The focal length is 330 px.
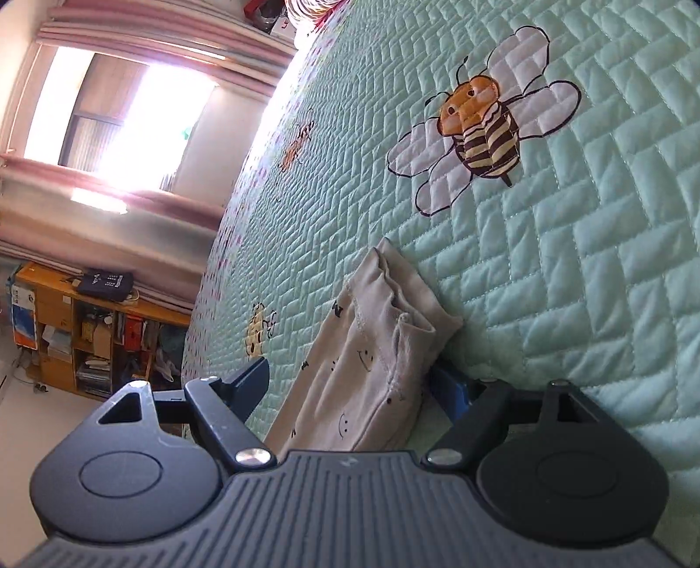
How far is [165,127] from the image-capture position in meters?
2.23

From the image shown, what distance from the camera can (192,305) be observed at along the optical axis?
2.12 meters

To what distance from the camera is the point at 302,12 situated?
798mm

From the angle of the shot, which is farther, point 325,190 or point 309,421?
point 325,190

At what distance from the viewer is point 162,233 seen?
194.6cm

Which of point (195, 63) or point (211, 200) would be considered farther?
point (211, 200)

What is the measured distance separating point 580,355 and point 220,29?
2.34m

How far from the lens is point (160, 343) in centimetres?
201.9

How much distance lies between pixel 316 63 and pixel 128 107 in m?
2.57

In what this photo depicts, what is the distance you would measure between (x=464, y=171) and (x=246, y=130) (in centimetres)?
222.7

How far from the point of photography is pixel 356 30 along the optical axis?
0.40 meters

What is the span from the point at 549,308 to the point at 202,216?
89.15 inches

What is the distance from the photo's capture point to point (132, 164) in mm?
2249

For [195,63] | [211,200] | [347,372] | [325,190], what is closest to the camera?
[347,372]

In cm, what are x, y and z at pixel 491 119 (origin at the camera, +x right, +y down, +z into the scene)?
(6.8, -8.2, 13.4)

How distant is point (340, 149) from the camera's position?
0.979ft

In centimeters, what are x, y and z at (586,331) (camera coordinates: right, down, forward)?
(7.1, 1.4, 7.9)
